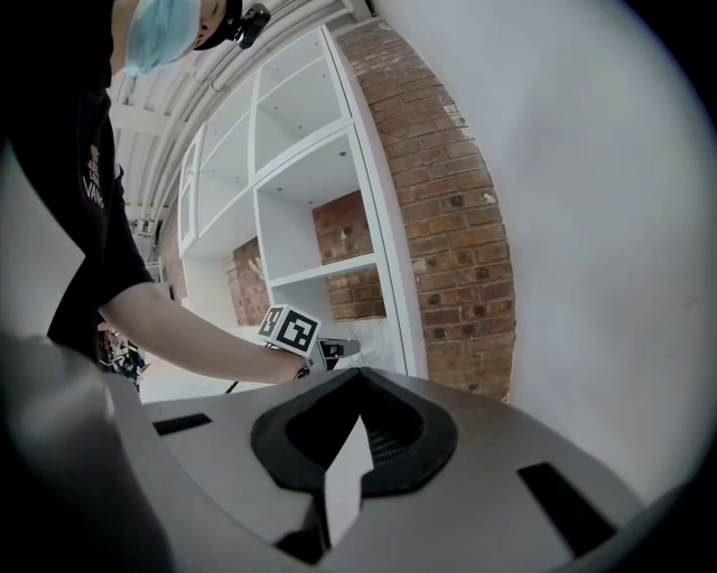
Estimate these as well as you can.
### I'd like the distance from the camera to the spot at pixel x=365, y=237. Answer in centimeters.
The depth is 59.4cm.

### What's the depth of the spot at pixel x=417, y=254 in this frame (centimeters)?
I'd estimate 53.8cm.

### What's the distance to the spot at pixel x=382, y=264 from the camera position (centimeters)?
The depth is 26.4cm.

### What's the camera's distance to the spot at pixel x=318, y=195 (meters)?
About 0.472m from the camera.

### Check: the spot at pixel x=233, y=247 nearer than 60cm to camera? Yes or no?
No

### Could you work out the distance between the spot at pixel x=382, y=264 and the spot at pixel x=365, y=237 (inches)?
Around 14.1in, point to point.

